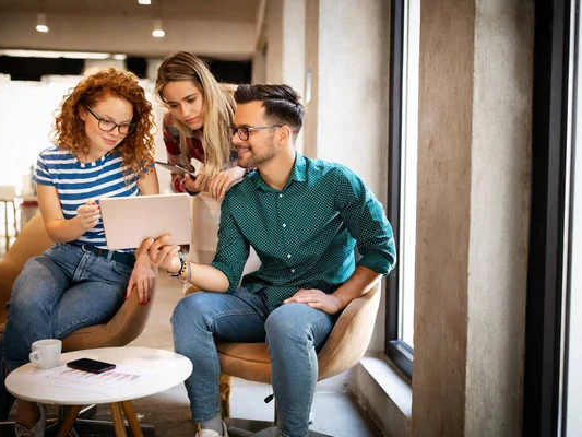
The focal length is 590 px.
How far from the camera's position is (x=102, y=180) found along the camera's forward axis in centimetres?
242

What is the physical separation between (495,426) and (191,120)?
1.69 m

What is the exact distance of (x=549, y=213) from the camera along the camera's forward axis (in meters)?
1.48

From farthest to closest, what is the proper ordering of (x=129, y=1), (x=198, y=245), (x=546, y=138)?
(x=129, y=1), (x=198, y=245), (x=546, y=138)

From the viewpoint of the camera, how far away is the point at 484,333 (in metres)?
1.57

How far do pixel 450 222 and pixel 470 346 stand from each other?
13.7 inches

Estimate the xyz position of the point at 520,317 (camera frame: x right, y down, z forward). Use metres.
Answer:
(0.62, 0.27, 1.58)

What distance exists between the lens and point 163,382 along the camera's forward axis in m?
1.61

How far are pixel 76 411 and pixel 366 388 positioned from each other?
142 centimetres

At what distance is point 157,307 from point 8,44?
6381 mm

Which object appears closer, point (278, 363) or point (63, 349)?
point (278, 363)

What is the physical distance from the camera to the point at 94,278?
2386mm

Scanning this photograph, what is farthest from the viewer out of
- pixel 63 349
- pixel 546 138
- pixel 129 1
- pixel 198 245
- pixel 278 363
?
pixel 129 1

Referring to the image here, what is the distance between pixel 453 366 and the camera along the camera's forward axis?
65.3 inches

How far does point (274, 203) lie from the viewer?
7.17 ft

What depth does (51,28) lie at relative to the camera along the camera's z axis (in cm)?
912

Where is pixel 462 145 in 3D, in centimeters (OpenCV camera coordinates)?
(46, -20, 158)

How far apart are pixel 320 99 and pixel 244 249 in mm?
1147

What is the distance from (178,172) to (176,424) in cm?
111

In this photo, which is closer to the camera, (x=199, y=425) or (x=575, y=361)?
(x=575, y=361)

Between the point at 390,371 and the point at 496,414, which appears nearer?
the point at 496,414

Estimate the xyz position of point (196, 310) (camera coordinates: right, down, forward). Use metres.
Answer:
(-0.32, 0.31, 1.99)

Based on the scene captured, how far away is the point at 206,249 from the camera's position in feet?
8.80
